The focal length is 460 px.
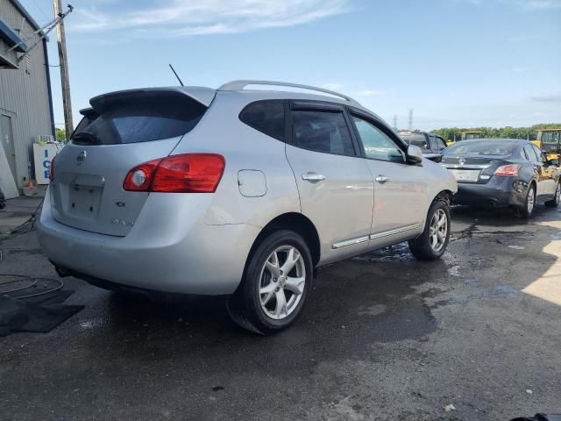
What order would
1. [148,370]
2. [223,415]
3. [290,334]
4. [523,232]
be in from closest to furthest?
[223,415] < [148,370] < [290,334] < [523,232]

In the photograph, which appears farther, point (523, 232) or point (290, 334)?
point (523, 232)

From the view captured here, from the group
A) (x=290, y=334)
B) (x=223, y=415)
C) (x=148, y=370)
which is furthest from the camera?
(x=290, y=334)

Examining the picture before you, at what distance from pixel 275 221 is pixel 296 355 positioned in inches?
36.4

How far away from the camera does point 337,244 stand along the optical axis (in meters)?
3.82

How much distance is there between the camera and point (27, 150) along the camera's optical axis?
15.0 m

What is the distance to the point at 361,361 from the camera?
9.80 feet

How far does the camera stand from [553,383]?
2.73 meters

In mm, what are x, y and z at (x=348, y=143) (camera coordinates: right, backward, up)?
(607, -4090, 599)

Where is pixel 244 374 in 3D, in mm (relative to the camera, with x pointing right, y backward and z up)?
(-218, -2812, -1004)

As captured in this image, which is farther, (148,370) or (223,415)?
(148,370)

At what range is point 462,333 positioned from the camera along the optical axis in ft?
11.3

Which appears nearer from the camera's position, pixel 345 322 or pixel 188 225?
pixel 188 225

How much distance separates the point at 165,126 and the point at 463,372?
8.02ft

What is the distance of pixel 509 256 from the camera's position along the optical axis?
5.87m

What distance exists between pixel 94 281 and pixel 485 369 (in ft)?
8.48

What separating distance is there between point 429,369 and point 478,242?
4342 mm

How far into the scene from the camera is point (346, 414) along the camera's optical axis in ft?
7.92

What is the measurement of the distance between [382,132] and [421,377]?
2599mm

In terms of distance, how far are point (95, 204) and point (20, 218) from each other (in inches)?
261

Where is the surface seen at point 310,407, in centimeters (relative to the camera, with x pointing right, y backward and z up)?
(16, -247, -106)

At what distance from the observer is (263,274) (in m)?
3.31

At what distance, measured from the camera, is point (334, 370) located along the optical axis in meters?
2.87
